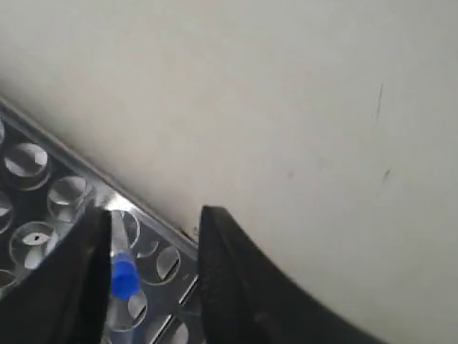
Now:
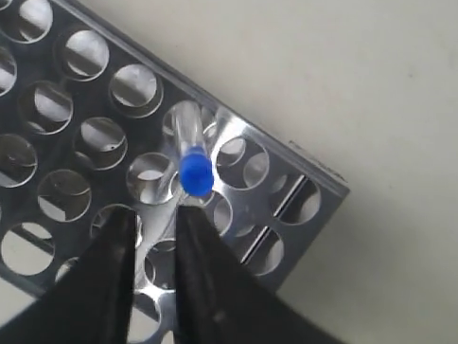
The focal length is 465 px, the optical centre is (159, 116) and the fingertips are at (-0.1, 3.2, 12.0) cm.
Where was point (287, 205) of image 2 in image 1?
[191, 291]
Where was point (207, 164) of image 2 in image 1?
[134, 270]
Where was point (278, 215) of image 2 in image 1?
[183, 302]
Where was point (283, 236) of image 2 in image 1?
[187, 322]
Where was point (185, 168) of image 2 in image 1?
[115, 273]
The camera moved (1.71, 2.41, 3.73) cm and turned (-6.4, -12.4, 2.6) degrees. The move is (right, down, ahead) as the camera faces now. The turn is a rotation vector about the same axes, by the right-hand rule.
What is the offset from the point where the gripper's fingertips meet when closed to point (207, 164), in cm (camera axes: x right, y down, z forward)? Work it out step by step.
Match in image 1: (134, 270)
Lens distortion: small
Corrected for the turn = (134, 270) rotated by (6.4, 12.4, -2.6) degrees = (240, 214)
Shift in y = 214 - 164 = 50 px
Pixels from centre = 214 - 116 = 98 px
Depth = (focal length × move down - pixels from centre × move ahead) / shift = (465 × 2.41 - 98 × 3.73) / 50 = (1120.65 - 365.54) / 50 = 755.11 / 50 = 15.1 cm
Right of the camera = (x - centre x) × depth / focal length = (207 - 159) × 15.1 / 465 = 1.6 cm
Down from the camera = (y - centre y) × depth / focal length = (164 - 116) × 15.1 / 465 = 1.6 cm
Offset = (right, down, depth) - fingertips = (1.6, 1.6, 15.1) - (-0.1, 3.2, 12.0) = (1.7, -1.6, 3.1) cm
Between the fingers? no
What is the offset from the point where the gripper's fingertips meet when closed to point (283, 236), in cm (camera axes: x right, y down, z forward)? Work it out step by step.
Match in image 1: (187, 322)
Lens distortion: small
Corrected for the turn = (187, 322) rotated by (6.4, 12.4, -2.6) degrees = (296, 265)
Shift in y = 265 - 236 = 29 px
Pixels from centre = 265 - 116 = 149 px
Depth = (focal length × move down - pixels from centre × move ahead) / shift = (465 × 2.41 - 149 × 3.73) / 29 = (1120.65 - 555.77) / 29 = 564.88 / 29 = 19.5 cm
Right of the camera = (x - centre x) × depth / focal length = (283 - 159) × 19.5 / 465 = 5.2 cm
Down from the camera = (y - centre y) × depth / focal length = (236 - 116) × 19.5 / 465 = 5.0 cm
Offset = (right, down, depth) - fingertips = (5.2, 5.0, 19.5) - (-0.1, 3.2, 12.0) = (5.3, 1.8, 7.5) cm
Between the fingers? no
